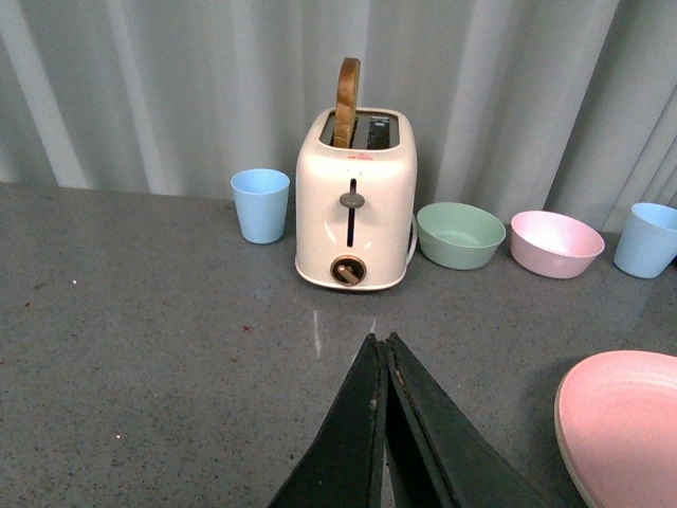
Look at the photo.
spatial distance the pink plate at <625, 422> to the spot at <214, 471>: 34.5 cm
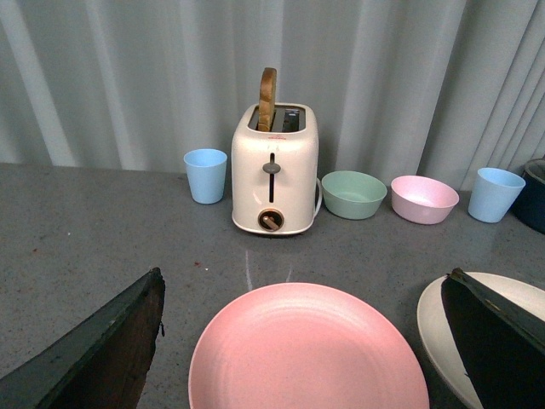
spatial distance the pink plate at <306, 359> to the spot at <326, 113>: 48.1 cm
